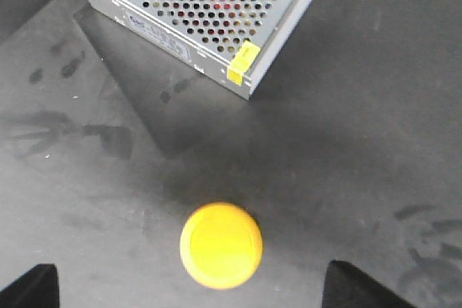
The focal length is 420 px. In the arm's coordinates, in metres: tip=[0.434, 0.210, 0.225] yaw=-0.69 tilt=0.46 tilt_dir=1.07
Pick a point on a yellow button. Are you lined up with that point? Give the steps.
Yellow button: at (221, 236)
Going straight down, the gripper lands at: (203, 265)
Offset right in the image ≈ 0.008 m
Offset up in the image ≈ 0.014 m
Image right, in the arm's axes = (cos(yaw), sin(yaw)) = (cos(-0.69), sin(-0.69)) = (0.771, -0.637)
Image up, in the arm's axes = (-sin(yaw), cos(yaw)) = (0.637, 0.771)
Move = offset right × image right + offset up × image up = 0.008 × (0.771, -0.637) + 0.014 × (0.637, 0.771) = (0.015, 0.006) m
New position = tip + move = (0.434, 0.210) + (0.015, 0.006) = (0.449, 0.216) m
Length of the move = √(0.015² + 0.006²) = 0.016 m
Lined up (within 0.02 m)? 0.016 < 0.02, so yes
